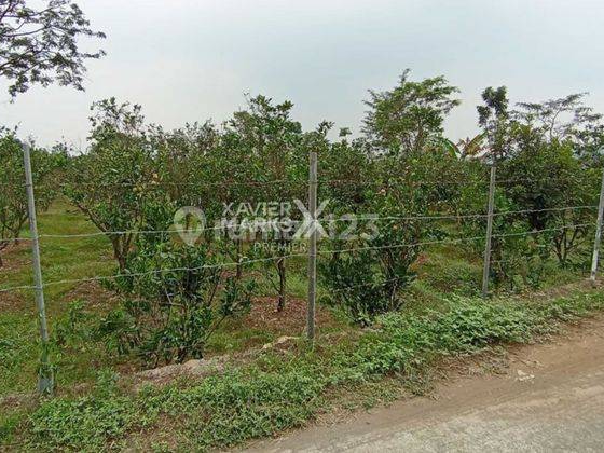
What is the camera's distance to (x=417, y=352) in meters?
3.09

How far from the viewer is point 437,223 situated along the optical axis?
5.00 metres

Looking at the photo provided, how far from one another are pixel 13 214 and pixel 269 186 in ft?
17.0

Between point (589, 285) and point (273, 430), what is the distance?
14.7 ft

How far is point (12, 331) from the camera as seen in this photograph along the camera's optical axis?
4.34 m

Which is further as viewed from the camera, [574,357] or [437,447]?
[574,357]

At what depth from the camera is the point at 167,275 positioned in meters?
3.31

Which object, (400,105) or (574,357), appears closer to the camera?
(574,357)

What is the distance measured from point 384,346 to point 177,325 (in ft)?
5.62

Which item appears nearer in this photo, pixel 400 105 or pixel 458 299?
pixel 458 299

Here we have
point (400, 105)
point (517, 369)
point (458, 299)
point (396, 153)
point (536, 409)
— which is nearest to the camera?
point (536, 409)

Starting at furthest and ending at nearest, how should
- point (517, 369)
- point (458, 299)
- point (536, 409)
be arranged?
point (458, 299) > point (517, 369) > point (536, 409)

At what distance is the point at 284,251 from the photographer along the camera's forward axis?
488 centimetres

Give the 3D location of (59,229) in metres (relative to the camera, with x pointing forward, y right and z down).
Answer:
(9.75, -6.12, 0.07)

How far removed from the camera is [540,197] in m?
6.23

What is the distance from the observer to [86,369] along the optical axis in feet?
11.4

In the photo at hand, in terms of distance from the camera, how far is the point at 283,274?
17.0 ft

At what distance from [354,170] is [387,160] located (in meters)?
1.88

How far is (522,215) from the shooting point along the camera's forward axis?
615cm

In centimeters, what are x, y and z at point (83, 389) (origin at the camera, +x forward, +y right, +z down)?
(250, -141, 105)

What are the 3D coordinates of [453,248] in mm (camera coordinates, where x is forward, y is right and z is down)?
(8649, 3163, 463)

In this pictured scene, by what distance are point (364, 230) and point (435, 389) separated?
203cm

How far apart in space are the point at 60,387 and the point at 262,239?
284cm
